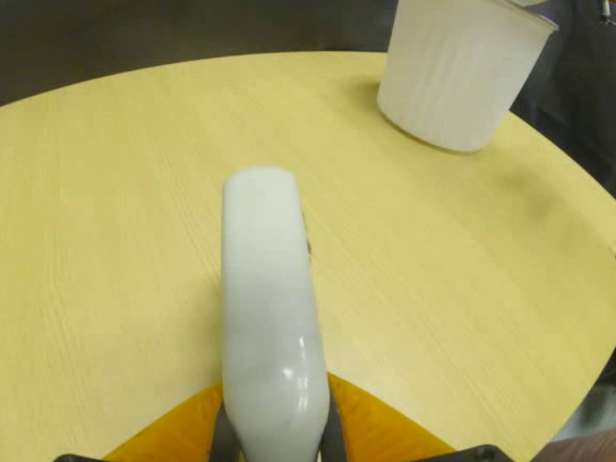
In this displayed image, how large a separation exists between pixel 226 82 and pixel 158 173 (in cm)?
24.4

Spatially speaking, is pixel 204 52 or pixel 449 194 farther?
pixel 204 52

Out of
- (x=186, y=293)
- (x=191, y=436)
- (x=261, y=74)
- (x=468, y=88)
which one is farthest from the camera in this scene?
(x=261, y=74)

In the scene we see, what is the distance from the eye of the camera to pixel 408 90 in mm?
387

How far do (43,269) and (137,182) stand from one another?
0.431ft

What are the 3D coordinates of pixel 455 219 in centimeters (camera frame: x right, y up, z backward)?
(15.5, 1.4, -33.6)

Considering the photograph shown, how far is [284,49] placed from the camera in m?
0.565

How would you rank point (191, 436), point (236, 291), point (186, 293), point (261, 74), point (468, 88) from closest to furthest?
point (191, 436) < point (236, 291) < point (186, 293) < point (468, 88) < point (261, 74)

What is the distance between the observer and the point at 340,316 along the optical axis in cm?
24.4

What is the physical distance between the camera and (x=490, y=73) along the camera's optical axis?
31.6cm

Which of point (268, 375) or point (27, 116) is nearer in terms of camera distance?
point (268, 375)

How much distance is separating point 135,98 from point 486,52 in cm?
45.6

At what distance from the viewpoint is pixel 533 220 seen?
0.364 meters

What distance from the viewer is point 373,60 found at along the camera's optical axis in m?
0.636

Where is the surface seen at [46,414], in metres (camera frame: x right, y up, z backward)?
(-0.170, -0.142, -0.145)

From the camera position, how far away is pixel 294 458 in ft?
0.294

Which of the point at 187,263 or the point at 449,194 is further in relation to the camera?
the point at 449,194

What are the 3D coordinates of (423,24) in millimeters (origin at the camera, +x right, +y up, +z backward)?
(140, 266, -308)

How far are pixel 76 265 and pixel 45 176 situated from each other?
0.147 meters

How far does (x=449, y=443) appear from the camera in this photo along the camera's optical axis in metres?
0.183

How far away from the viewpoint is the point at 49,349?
0.178 m

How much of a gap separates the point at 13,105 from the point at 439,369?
69.8cm
